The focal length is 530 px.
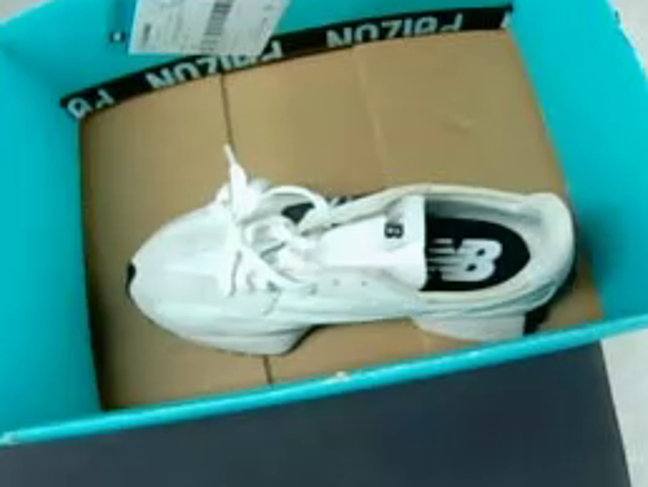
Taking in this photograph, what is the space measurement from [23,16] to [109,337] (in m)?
0.255

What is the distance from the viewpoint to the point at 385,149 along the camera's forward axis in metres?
0.411

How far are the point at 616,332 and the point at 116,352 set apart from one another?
347 mm

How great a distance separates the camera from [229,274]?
31.5 cm

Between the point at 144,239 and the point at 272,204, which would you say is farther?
the point at 144,239

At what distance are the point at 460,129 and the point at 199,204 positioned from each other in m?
0.214

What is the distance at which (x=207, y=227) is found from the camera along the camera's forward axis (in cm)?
34.0

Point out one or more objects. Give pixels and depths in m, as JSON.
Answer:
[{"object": "teal cardboard shoebox", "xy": [13, 249], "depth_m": 0.312}]

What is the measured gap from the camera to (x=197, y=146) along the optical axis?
16.87 inches

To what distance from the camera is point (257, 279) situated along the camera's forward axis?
0.307 metres

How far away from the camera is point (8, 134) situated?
32.7 centimetres

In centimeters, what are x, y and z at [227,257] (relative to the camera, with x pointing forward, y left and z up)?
(31.9, 5.8, -0.8)

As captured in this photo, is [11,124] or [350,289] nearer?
[350,289]

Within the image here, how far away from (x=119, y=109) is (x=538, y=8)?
0.358m

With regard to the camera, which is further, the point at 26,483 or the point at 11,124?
the point at 26,483

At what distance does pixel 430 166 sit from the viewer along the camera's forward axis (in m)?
0.403

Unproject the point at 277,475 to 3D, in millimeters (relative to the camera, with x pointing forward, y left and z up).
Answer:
(357, 35, -167)

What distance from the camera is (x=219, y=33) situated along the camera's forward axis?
390 mm
